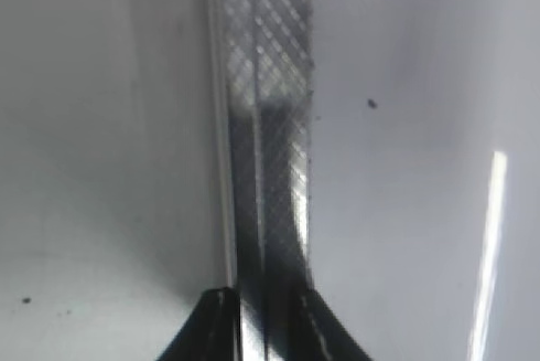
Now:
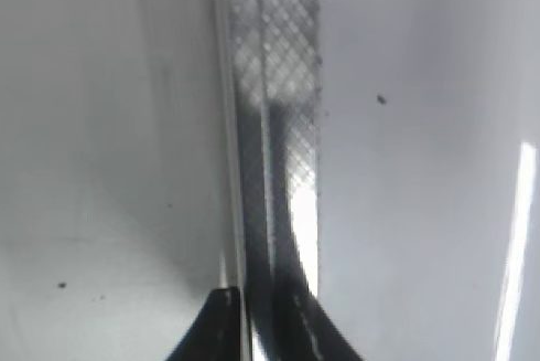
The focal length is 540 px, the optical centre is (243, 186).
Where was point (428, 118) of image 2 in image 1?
[418, 125]
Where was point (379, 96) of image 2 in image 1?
[370, 100]
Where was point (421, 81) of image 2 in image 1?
[413, 85]
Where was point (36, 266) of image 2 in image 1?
[1, 277]
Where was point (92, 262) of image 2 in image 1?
[62, 272]
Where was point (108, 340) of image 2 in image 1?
[79, 355]
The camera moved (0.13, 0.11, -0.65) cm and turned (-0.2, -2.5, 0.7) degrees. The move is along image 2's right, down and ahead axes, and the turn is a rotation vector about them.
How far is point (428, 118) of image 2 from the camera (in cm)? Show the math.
In image 1: (418, 125)
Lens distortion: small
Corrected for the turn = (418, 125) rotated by (0.2, 2.5, -0.7) degrees = (444, 120)
Shift in x = 444 - 428 = 16 px
Pixels from centre = 444 - 243 = 201 px
Depth = (focal length · move right - pixels from centre · move ahead) / shift = (540 · 0.13 - 201 · (-0.65)) / 16 = (70.2 - (-130.65)) / 16 = 200.85 / 16 = 12.6 cm
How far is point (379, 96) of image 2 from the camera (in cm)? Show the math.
In image 1: (370, 100)
Lens distortion: small
Corrected for the turn = (370, 100) rotated by (0.2, 2.5, -0.7) degrees = (394, 95)
Shift in x = 394 - 379 = 15 px
Pixels from centre = 394 - 243 = 151 px
Depth = (focal length · move right - pixels from centre · move ahead) / shift = (540 · 0.13 - 151 · (-0.65)) / 15 = (70.2 - (-98.15)) / 15 = 168.35 / 15 = 11.2 cm
